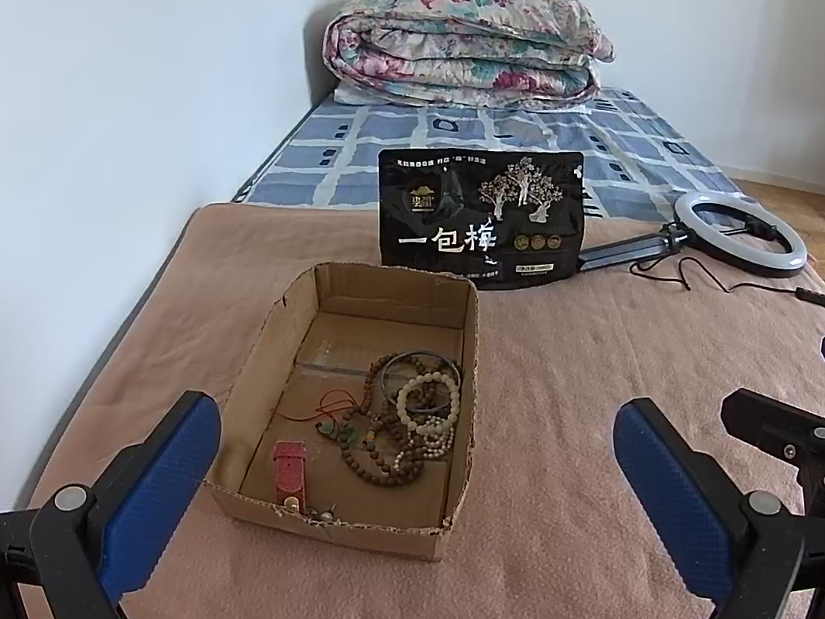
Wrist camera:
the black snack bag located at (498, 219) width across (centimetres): 16
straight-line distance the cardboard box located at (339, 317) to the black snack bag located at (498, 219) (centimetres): 20
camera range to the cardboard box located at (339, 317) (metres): 0.49
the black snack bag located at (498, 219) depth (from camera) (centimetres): 53
